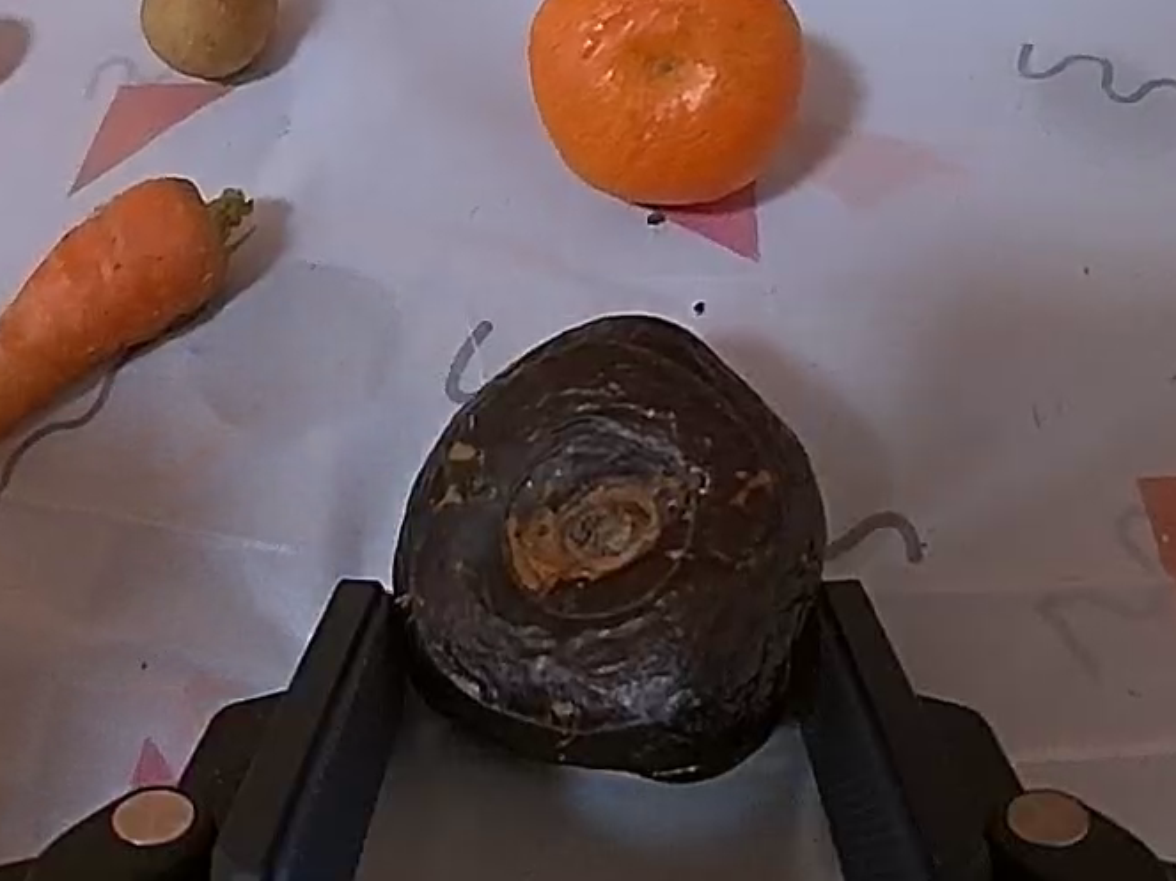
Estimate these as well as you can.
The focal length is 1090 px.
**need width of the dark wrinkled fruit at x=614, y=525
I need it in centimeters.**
4.4 centimeters wide.

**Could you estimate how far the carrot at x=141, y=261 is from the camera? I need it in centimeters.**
Estimated at 14.4 centimeters.

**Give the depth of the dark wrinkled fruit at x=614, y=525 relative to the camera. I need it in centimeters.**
11.0 centimeters.

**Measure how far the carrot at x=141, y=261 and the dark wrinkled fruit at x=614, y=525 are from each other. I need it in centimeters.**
~7.9 centimeters

